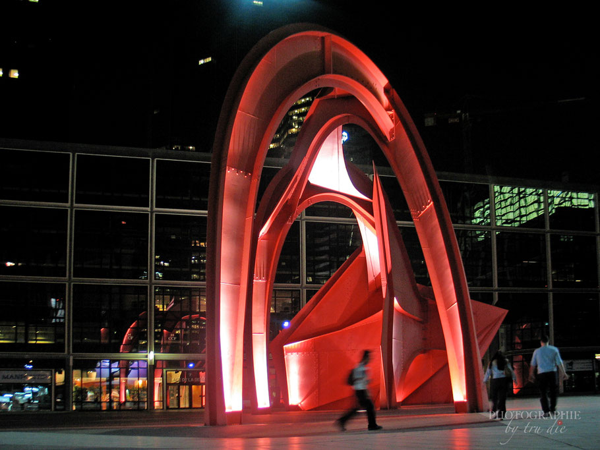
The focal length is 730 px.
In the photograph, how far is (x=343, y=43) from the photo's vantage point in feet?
52.3

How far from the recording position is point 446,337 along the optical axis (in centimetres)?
1642

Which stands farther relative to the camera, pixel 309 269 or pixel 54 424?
pixel 309 269

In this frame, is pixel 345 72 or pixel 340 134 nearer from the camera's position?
pixel 345 72

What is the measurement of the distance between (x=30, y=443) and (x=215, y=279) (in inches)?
186

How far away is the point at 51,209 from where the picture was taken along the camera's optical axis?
3538 cm

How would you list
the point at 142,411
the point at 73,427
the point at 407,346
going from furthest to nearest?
the point at 142,411, the point at 407,346, the point at 73,427

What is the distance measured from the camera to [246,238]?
13547mm

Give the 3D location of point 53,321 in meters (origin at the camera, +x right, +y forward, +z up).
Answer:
(-11.81, 34.84, -4.61)

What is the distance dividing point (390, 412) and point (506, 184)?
2860 centimetres

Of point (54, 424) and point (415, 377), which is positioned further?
point (415, 377)

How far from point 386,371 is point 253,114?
878 cm

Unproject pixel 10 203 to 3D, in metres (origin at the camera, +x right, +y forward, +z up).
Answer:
(-13.82, 34.81, 1.04)

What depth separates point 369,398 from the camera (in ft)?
36.4

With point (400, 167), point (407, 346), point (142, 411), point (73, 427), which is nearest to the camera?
point (73, 427)

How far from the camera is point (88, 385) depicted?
35.4m

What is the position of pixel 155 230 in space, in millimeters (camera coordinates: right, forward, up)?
(-7315, 36812, -267)

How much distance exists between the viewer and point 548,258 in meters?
43.8

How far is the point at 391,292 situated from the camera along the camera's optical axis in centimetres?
1995

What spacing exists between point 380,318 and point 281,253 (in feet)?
57.0

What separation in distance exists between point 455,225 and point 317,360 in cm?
2369

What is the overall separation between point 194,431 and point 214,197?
4162 millimetres

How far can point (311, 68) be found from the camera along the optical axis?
1545 centimetres
